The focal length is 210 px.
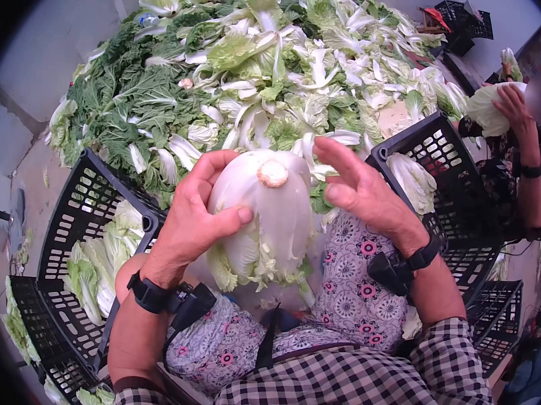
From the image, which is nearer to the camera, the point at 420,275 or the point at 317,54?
the point at 420,275

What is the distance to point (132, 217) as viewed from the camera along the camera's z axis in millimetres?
510

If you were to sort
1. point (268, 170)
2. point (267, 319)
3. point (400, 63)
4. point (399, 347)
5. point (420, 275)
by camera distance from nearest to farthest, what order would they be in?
point (268, 170) < point (420, 275) < point (399, 347) < point (267, 319) < point (400, 63)

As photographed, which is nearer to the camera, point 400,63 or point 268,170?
point 268,170

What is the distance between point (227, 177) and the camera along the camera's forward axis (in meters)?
0.191

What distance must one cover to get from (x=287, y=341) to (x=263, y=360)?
54mm

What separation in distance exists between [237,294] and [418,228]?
1.748 ft

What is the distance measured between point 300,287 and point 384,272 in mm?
386

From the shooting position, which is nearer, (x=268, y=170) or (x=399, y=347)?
(x=268, y=170)

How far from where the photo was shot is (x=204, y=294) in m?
0.211

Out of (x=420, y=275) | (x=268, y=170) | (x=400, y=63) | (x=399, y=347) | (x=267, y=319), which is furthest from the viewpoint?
(x=400, y=63)

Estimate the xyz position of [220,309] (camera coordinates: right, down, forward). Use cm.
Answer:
(-8.0, 16.6, 28.7)

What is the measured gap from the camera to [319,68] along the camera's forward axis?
0.593 meters

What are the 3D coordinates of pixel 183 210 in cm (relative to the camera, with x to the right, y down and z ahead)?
(-8.1, 0.7, 18.1)

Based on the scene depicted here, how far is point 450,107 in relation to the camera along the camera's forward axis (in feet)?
2.109

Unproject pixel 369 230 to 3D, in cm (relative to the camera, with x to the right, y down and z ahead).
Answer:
(13.6, 3.8, 26.2)

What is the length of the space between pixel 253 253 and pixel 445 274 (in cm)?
26.1

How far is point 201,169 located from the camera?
0.192 metres

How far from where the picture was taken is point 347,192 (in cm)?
20.4

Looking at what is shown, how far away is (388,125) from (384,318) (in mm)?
728

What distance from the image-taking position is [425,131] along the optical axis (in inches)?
18.58

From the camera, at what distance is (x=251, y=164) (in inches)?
6.87

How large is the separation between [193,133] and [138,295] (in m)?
0.478
